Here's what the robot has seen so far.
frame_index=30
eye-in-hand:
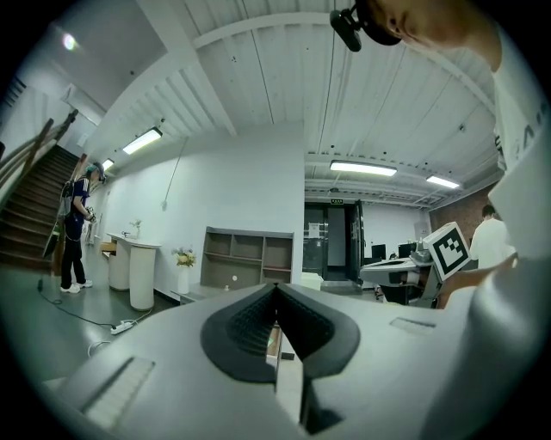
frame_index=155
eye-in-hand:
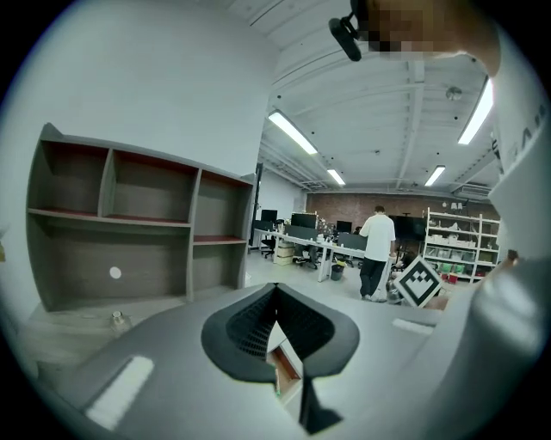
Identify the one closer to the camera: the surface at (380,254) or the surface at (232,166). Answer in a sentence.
The surface at (232,166) is the nearer one.

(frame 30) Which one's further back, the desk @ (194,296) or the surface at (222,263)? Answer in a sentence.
That's the surface at (222,263).

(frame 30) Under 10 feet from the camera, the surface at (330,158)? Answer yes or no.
Yes

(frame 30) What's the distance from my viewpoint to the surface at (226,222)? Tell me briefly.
About 4.4 feet.

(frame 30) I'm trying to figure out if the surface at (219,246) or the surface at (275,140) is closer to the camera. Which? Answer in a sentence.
The surface at (219,246) is in front.

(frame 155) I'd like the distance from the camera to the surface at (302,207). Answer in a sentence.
That's 15.5 feet.

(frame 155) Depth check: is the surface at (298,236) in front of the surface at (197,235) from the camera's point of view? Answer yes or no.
No

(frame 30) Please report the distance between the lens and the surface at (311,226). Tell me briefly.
Around 12.0 feet.

